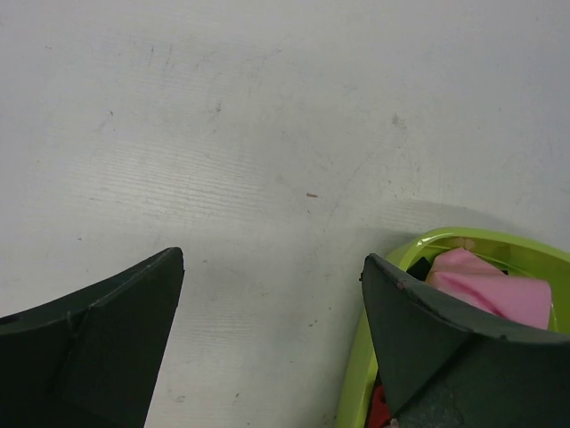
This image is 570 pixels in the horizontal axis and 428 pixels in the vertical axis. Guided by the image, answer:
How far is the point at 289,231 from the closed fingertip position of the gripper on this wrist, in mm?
202

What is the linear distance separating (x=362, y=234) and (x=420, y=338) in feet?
0.953

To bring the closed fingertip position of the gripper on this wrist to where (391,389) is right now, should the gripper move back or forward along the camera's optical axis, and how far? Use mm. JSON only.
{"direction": "back", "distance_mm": 43}

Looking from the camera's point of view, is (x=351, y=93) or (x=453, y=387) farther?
(x=351, y=93)

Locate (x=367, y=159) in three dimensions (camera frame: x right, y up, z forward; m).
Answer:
(0.089, 0.062, 0.372)

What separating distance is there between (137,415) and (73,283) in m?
0.242

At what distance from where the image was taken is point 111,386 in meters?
0.090

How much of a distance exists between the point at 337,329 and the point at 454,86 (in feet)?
0.995

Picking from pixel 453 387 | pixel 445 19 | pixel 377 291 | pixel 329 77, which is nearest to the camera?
pixel 453 387

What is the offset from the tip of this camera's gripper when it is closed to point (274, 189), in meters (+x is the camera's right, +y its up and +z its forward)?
(-0.003, 0.045, 0.198)

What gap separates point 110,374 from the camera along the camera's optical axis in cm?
8.9

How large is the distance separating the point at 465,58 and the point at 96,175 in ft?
1.366

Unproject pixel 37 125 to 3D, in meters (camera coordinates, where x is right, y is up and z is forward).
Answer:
(-0.211, 0.080, 0.297)

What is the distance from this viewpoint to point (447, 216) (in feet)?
1.299

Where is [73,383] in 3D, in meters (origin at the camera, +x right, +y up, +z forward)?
(-0.045, -0.035, 0.074)

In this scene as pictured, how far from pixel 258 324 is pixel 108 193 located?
185mm

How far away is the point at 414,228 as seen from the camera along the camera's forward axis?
0.385 meters

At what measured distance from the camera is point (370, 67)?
1.225 feet

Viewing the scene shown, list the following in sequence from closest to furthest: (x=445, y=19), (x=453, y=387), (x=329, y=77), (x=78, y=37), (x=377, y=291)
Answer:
(x=453, y=387) < (x=377, y=291) < (x=78, y=37) < (x=329, y=77) < (x=445, y=19)

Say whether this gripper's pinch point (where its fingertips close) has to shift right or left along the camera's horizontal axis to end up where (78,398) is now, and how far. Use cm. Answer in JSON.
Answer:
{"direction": "left", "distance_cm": 4.0}

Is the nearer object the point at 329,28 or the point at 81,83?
the point at 81,83

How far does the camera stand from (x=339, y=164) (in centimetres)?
36.4

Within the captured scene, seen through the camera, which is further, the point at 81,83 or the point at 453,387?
the point at 81,83

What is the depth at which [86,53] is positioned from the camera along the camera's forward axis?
1.006 ft

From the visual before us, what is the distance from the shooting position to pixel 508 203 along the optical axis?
41.8 centimetres

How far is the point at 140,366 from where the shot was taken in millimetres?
107

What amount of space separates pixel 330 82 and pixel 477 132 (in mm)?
189
